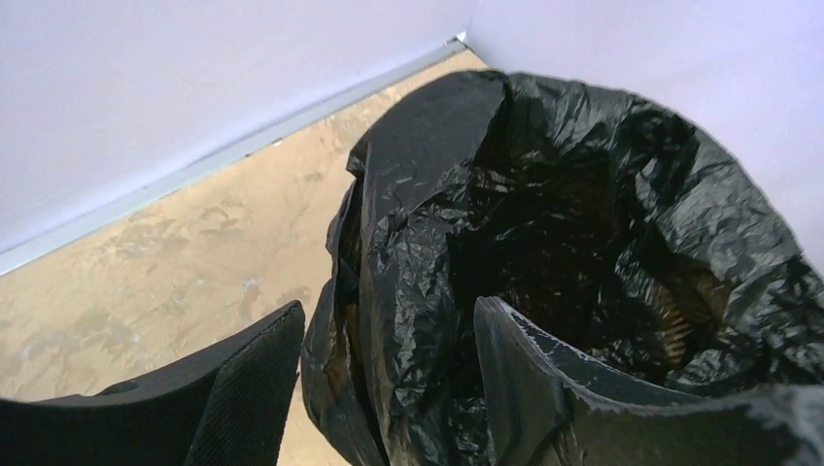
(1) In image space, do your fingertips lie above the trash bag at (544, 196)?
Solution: no
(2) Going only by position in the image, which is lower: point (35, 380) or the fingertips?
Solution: point (35, 380)
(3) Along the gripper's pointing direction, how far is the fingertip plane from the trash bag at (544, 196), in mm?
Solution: 143 mm
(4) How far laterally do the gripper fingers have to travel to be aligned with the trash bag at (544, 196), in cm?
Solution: 10.0 cm to the right
